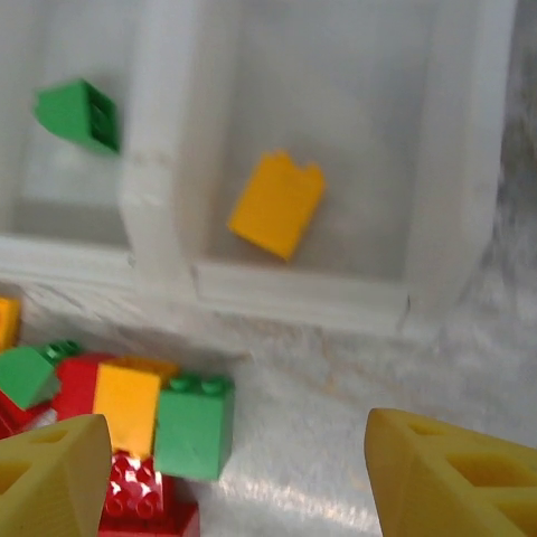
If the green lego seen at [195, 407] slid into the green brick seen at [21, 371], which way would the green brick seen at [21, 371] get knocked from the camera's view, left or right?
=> Left
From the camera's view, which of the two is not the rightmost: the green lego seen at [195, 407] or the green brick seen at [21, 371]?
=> The green brick
